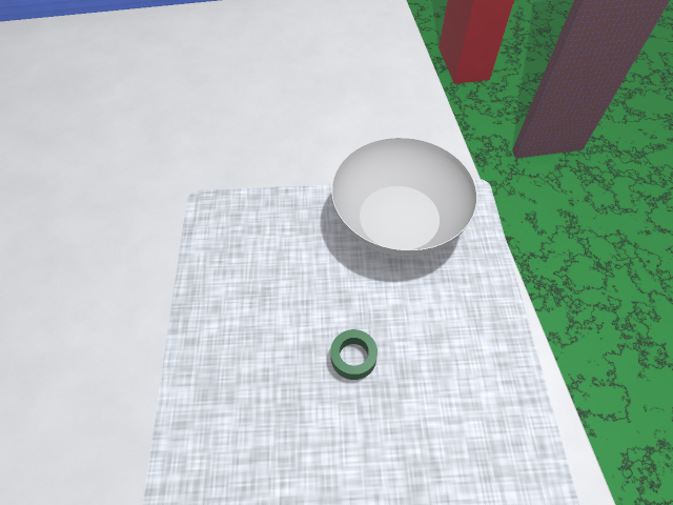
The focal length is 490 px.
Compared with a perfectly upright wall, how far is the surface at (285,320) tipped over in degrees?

Around 90°

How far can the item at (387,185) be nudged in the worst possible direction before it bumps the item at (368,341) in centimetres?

Around 10 cm

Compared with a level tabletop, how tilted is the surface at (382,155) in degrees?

Around 62°

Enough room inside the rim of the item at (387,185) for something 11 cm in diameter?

Yep

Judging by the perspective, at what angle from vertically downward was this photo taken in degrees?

Around 32°

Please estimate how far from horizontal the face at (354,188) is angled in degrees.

Around 50°

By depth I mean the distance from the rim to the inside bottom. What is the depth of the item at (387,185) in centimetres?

Around 6 cm

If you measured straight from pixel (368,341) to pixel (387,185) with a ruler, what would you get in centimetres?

Around 24 cm

